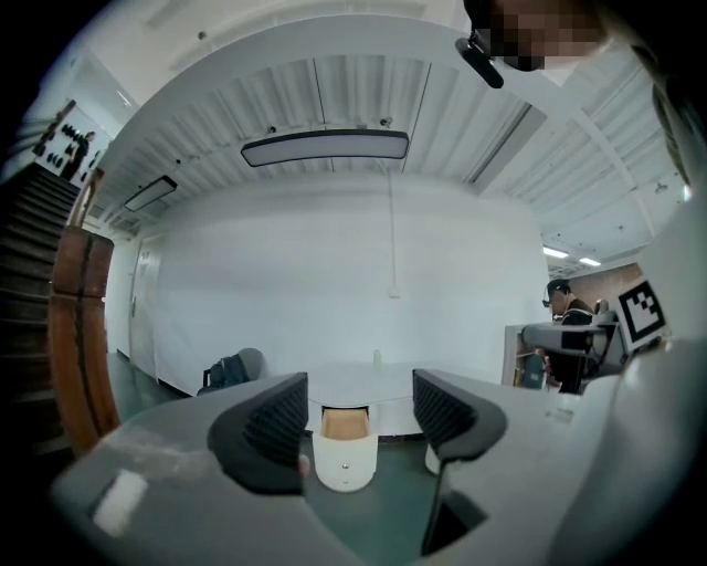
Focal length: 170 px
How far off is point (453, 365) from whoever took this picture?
118.8 cm
